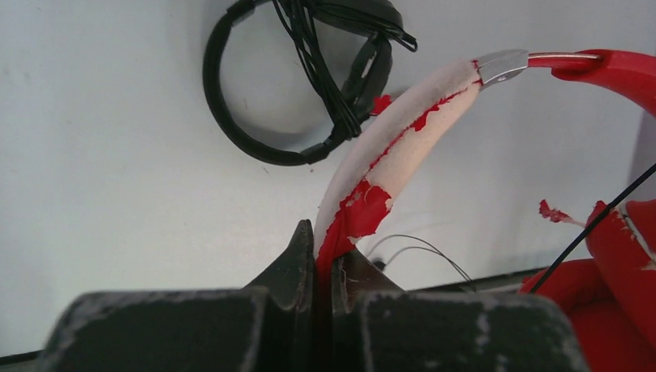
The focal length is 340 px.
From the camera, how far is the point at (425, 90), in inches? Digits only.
3.6

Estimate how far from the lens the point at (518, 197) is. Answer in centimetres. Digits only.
48.9

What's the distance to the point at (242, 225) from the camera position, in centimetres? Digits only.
36.3

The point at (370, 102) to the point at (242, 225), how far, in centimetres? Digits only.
18.4

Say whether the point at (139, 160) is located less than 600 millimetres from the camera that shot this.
Yes.

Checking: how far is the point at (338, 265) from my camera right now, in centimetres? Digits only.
9.3

